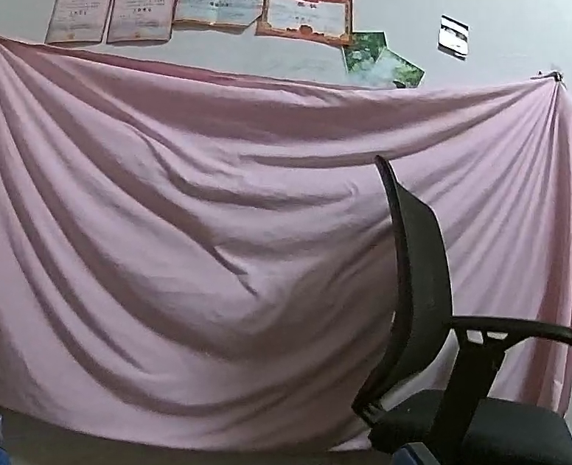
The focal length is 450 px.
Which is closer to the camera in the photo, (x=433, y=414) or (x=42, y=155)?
(x=433, y=414)

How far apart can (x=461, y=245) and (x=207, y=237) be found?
0.70 m

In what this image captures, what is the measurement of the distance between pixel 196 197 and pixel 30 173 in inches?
17.78

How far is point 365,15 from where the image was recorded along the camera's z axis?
1.31m

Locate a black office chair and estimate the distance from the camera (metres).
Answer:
(451,379), 0.645 metres

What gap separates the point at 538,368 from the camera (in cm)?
117.4

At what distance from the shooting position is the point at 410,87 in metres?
1.29

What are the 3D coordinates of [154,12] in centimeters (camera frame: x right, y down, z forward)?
(-36.0, -68.9, 123.3)

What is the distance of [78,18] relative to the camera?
1.21 metres

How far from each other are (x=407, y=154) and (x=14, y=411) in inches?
52.18

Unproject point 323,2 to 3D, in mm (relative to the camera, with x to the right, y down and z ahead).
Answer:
(146, -725, 1296)

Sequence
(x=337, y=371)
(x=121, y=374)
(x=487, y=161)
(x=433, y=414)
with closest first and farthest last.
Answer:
(x=433, y=414)
(x=121, y=374)
(x=337, y=371)
(x=487, y=161)

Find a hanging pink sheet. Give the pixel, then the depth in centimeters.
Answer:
(230,278), 110.0 centimeters

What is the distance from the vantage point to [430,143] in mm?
1240

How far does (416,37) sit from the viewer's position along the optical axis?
4.322 ft

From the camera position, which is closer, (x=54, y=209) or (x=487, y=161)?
(x=54, y=209)

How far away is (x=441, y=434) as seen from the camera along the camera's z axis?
63.0 centimetres

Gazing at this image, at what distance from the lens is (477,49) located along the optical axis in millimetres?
1344

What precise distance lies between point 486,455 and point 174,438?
75.3 centimetres
